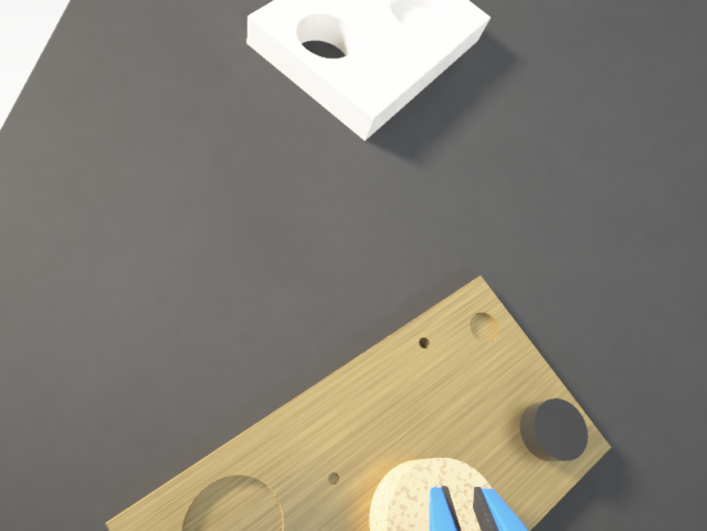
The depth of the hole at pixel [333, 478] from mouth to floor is 3 mm.
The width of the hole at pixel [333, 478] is 4 mm.
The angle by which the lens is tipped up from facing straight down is 27°.
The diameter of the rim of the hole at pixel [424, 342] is 5 mm.
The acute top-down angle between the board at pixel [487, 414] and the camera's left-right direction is 35°.
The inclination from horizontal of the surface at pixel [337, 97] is 89°.
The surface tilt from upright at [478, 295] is 90°.
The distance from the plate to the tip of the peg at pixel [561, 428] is 12 mm.
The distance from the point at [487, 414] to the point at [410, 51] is 203 mm.
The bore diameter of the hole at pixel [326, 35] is 34 mm.
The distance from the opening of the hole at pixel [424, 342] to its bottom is 7 mm.
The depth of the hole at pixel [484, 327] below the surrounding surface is 3 mm.
